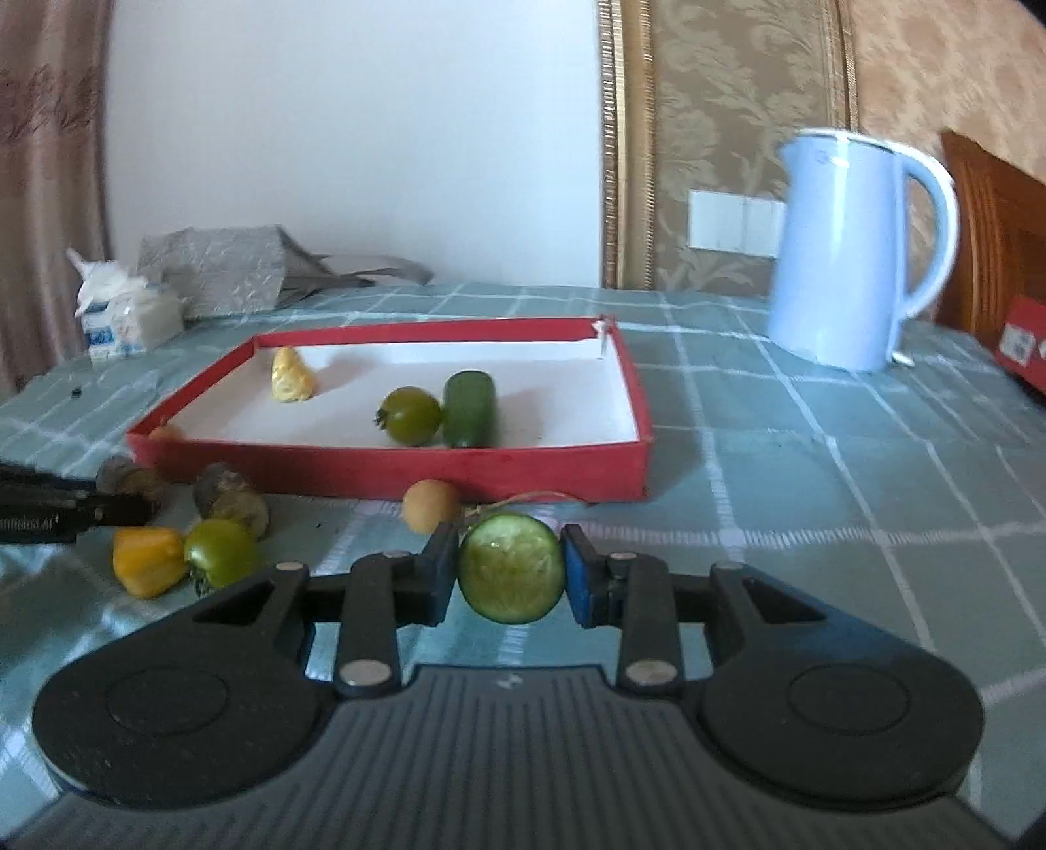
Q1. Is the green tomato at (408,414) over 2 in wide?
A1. no

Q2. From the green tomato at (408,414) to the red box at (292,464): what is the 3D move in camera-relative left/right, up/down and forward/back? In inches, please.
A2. 2.2 in to the left, 1.0 in down and 1.5 in back

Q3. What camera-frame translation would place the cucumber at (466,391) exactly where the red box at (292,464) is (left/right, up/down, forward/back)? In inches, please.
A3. 3.4 in to the left, 1.6 in down and 2.0 in back

